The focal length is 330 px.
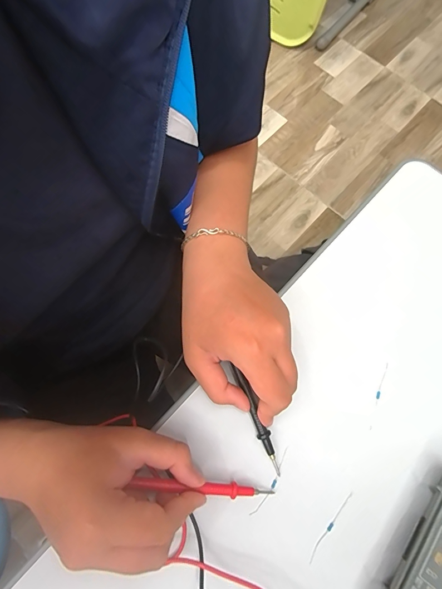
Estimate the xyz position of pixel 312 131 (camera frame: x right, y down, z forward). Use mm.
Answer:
(301, -539, 1105)

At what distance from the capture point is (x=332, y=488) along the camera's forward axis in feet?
0.845

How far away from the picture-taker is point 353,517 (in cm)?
25.2

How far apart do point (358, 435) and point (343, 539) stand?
0.073 m

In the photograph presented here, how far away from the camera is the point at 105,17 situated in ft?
0.481

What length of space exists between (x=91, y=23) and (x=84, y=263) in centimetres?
15.0

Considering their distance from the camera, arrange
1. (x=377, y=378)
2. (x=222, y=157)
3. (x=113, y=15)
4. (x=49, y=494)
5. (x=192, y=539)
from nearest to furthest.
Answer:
(x=113, y=15) < (x=49, y=494) < (x=192, y=539) < (x=377, y=378) < (x=222, y=157)

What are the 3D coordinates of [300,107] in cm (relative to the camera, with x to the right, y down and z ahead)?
(27.2, -63.6, 113.8)

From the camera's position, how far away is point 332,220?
3.325 feet

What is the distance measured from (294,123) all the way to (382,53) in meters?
0.456

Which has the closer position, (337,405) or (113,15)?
(113,15)

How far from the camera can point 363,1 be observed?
48.68 inches

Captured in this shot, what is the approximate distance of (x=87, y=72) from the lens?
15.8 cm

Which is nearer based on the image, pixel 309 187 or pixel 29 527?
pixel 29 527

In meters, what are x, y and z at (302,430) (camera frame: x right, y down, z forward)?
(0.066, 0.110, 0.269)

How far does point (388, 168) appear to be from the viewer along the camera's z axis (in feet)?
3.537

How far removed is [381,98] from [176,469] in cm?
133.6

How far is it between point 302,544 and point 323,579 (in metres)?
0.025

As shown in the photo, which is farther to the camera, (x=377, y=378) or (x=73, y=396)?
(x=73, y=396)

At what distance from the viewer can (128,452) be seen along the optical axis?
0.223 m

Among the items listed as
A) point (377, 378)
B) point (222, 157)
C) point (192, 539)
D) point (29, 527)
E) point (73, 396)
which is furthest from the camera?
point (29, 527)

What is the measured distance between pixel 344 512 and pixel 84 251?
0.905ft

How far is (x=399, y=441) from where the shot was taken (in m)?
0.267
